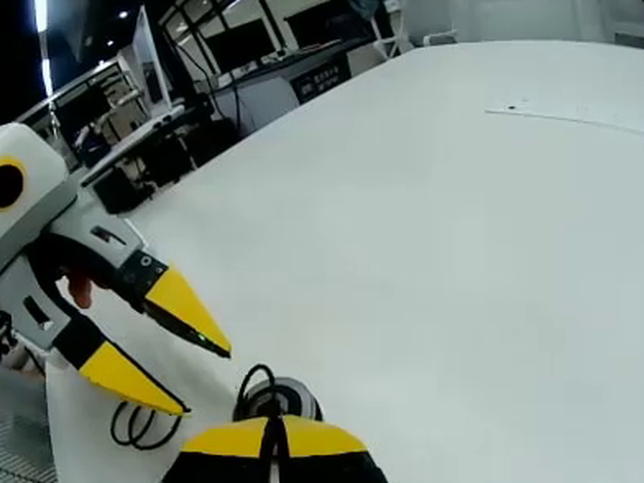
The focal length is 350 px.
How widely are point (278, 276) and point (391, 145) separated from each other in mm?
222

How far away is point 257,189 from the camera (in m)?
0.42

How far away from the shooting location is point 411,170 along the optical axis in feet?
1.08

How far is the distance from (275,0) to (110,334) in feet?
14.21

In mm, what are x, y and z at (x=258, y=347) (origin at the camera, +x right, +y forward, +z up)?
(-39, 209, -67)

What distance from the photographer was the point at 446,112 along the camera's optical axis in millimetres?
428

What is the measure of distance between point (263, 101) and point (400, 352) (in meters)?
2.17

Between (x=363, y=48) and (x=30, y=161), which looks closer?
(x=30, y=161)

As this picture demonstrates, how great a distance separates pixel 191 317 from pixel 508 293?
169 mm

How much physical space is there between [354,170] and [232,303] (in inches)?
7.76

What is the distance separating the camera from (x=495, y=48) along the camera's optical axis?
0.70 m

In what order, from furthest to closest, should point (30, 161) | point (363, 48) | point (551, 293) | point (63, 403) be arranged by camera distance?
point (363, 48) > point (63, 403) > point (551, 293) > point (30, 161)

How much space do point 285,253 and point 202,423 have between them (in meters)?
0.15

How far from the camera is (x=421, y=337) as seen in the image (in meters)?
0.18

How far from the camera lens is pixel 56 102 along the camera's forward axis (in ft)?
13.25

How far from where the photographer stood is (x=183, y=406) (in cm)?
12.7

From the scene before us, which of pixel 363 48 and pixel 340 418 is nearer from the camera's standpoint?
pixel 340 418

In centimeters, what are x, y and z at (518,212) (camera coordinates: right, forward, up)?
(14.5, 22.6, 2.2)

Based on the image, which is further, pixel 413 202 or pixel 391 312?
pixel 413 202

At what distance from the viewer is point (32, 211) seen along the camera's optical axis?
0.436 feet

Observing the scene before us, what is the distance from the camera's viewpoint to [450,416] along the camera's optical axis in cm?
13.5

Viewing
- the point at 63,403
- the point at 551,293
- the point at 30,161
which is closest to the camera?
the point at 30,161

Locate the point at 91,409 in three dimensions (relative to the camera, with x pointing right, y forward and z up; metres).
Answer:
(-0.171, 0.199, -0.130)
